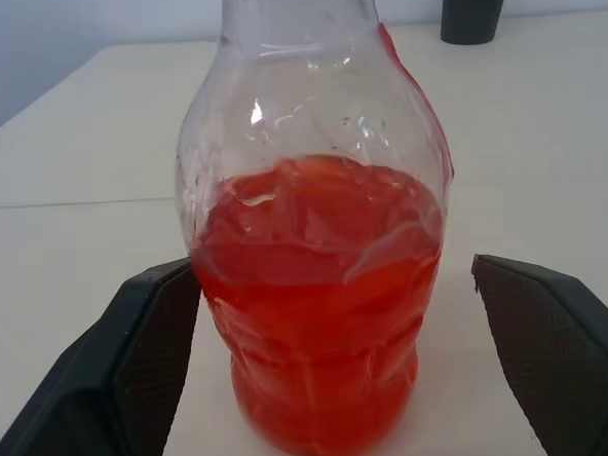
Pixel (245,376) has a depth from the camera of 11 cm.
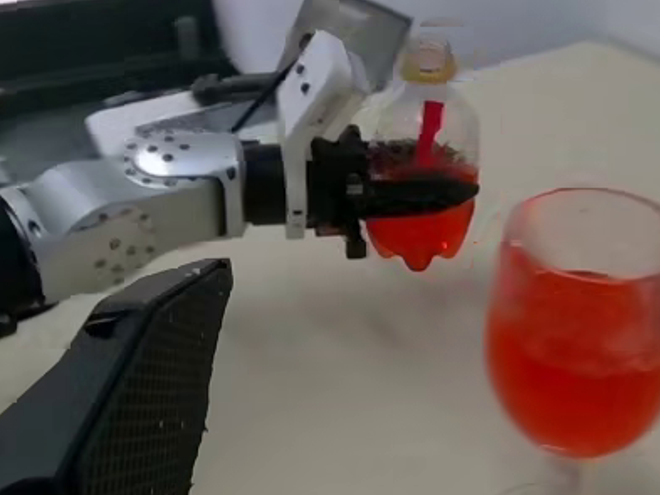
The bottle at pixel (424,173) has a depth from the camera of 38 cm.
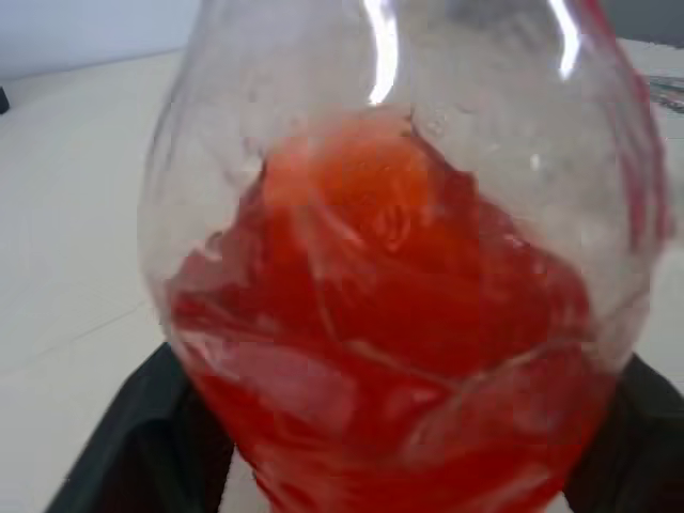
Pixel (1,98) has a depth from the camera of 36 cm.
